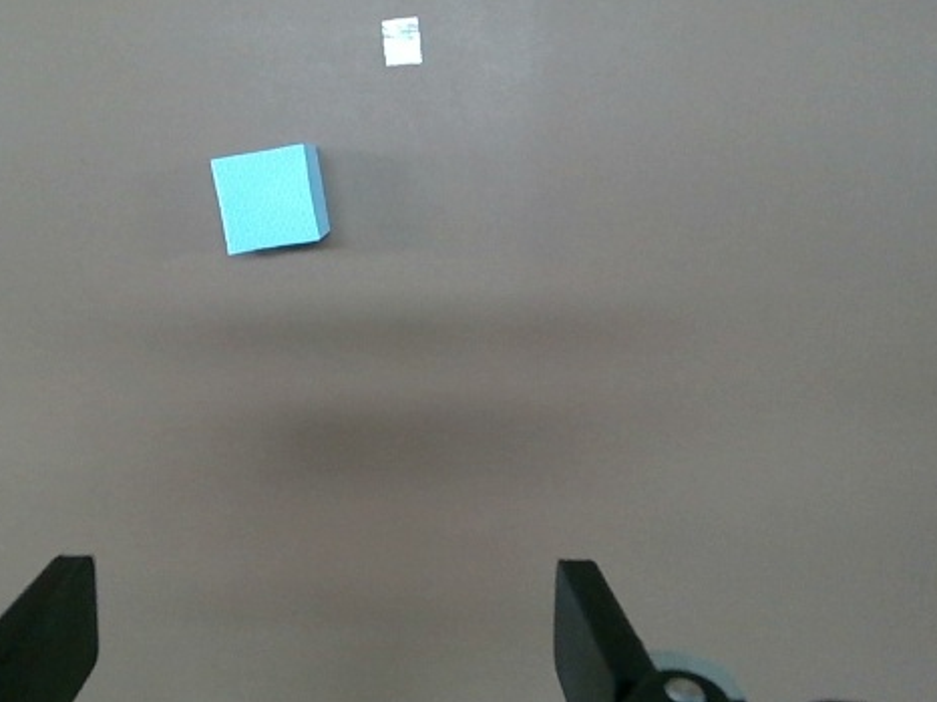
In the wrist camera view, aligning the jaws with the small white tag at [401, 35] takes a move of 25 mm right and 192 mm up.
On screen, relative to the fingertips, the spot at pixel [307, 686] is lower.
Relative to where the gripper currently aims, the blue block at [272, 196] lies 56 mm left and 86 mm up.
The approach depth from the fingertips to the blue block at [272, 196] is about 326 mm.
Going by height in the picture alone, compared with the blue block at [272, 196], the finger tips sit lower.
